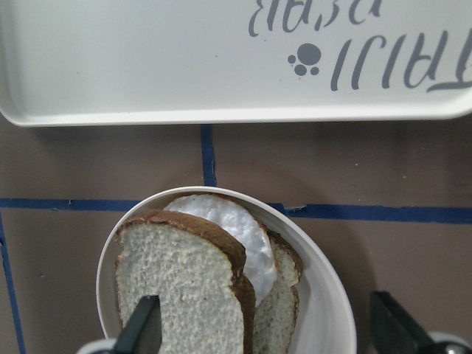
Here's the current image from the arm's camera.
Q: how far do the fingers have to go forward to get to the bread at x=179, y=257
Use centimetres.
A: 5.8 centimetres
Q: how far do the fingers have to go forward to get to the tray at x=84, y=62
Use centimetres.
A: 12.8 centimetres
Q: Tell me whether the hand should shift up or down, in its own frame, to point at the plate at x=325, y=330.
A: down
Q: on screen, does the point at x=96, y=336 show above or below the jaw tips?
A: below
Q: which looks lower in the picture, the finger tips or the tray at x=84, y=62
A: the finger tips
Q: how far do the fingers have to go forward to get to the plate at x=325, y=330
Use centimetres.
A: 6.8 centimetres
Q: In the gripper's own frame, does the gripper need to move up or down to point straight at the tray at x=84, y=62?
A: up
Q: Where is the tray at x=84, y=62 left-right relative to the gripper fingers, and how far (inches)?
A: left: 5.3 inches
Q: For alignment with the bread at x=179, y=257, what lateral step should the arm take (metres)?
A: left: 0.049 metres
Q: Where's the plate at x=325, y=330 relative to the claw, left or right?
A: right
